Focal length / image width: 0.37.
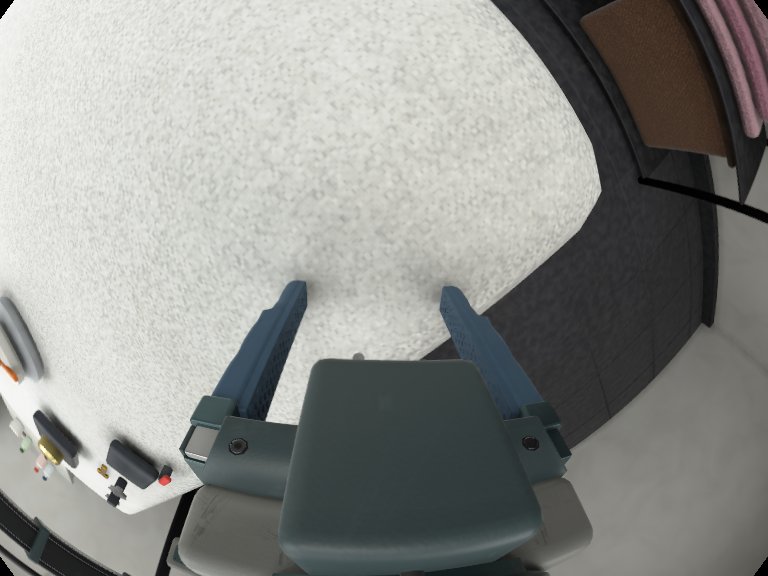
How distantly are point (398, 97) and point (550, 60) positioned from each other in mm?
1212

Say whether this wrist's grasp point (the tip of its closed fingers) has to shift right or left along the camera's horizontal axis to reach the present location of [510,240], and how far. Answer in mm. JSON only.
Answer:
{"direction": "right", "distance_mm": 86}

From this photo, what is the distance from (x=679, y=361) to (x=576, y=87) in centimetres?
248.6

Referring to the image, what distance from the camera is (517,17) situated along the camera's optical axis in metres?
0.656

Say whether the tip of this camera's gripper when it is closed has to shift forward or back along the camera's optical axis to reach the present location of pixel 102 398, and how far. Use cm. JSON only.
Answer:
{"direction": "forward", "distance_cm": 5.0}

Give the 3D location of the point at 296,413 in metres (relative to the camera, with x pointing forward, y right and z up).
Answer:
(0.221, -0.076, -0.109)

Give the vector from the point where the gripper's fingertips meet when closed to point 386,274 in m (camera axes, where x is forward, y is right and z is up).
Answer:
(0.002, 0.007, 0.013)

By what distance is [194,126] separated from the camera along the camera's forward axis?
124 mm

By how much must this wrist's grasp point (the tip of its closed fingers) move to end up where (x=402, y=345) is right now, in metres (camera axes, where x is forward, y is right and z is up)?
(0.028, 0.019, -0.036)

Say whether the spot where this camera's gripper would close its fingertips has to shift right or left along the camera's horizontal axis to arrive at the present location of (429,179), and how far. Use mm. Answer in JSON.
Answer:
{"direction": "right", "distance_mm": 31}

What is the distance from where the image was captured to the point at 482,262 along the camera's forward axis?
0.170m

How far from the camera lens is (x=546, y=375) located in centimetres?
138.7

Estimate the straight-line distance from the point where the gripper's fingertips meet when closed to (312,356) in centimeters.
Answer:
6.8

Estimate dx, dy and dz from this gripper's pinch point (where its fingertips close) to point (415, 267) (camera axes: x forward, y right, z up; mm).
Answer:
(1, 25, 17)

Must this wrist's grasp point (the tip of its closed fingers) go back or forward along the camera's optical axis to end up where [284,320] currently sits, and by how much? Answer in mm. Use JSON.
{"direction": "back", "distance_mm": 49}

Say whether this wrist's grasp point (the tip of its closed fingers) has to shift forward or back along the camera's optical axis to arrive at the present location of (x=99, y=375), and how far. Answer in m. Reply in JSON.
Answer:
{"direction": "forward", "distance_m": 0.033}

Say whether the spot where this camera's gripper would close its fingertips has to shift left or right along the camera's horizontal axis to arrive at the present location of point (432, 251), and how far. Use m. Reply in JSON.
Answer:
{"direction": "right", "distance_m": 0.035}

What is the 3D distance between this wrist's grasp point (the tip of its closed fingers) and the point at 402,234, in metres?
0.040

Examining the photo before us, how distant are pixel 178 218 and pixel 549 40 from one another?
1372 millimetres

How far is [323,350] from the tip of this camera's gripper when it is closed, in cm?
5.8
